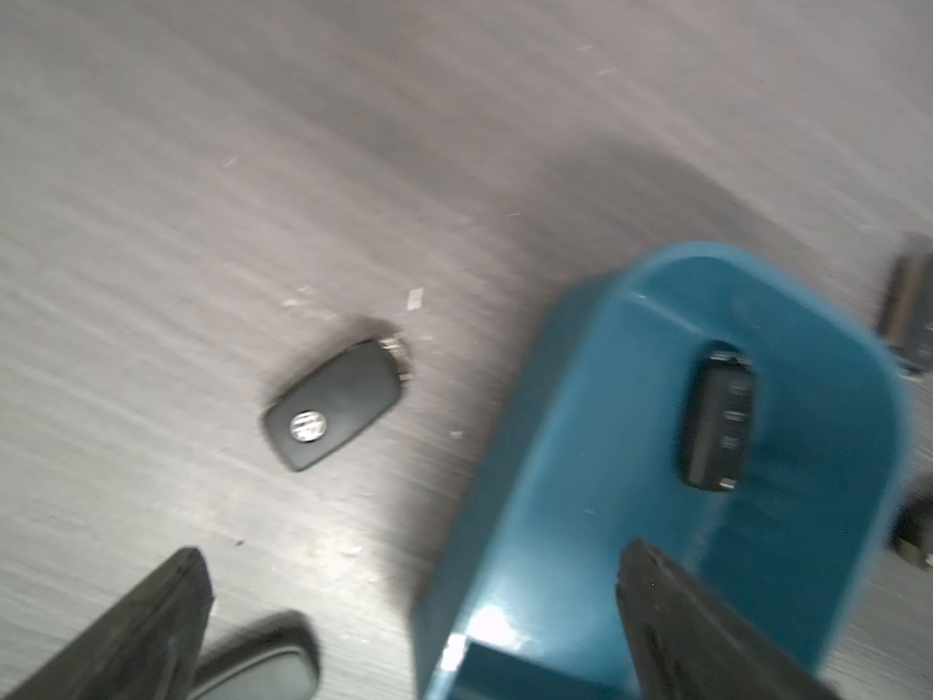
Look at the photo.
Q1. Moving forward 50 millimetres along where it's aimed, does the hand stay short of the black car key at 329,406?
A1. Yes

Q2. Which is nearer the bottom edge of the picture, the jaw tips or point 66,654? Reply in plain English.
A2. Point 66,654 is closer to the bottom edge than the jaw tips.

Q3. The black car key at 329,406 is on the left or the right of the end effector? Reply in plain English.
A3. Relative to the end effector, the black car key at 329,406 falls on the left.

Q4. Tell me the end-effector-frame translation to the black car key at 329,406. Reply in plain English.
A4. The hand-frame displacement from the fingertips to the black car key at 329,406 is 34 millimetres left, 30 millimetres down and 98 millimetres forward.

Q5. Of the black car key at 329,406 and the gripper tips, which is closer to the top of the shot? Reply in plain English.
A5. The black car key at 329,406 is closer to the top edge than the gripper tips.

